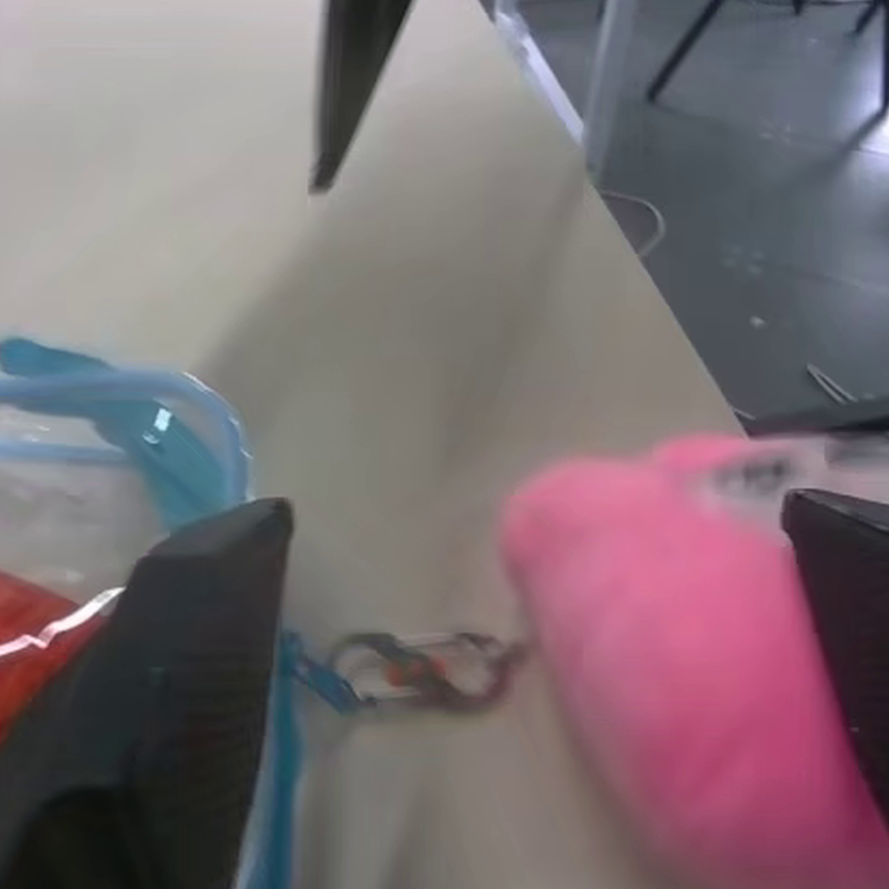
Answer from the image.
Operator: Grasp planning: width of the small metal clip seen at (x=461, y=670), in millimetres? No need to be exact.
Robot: About 11 millimetres, judging by the image.
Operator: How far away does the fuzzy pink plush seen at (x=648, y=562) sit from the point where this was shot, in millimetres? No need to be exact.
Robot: It's roughly 111 millimetres from the lens.
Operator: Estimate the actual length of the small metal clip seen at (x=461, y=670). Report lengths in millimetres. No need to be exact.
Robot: I'd put the small metal clip seen at (x=461, y=670) at 30 millimetres.
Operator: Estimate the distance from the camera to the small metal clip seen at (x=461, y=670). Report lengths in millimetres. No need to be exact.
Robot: 145 millimetres, roughly.
